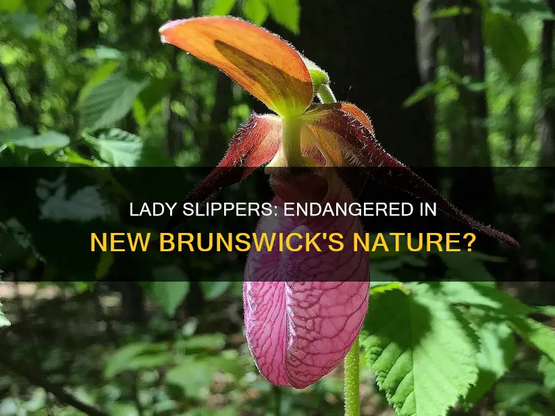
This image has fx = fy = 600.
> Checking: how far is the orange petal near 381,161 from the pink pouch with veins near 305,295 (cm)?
3.8 centimeters
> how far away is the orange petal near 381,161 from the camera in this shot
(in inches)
It's roughly 5.9 inches from the lens.
